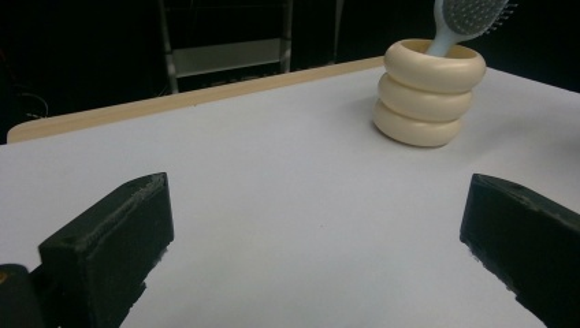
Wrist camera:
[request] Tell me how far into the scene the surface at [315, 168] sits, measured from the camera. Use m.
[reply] 0.297
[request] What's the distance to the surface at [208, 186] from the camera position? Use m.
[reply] 0.265
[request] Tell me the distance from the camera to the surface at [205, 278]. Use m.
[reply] 0.192
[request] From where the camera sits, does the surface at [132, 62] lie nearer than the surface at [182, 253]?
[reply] no
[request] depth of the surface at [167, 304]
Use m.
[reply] 0.177
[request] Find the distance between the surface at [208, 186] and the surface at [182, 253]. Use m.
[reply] 0.072
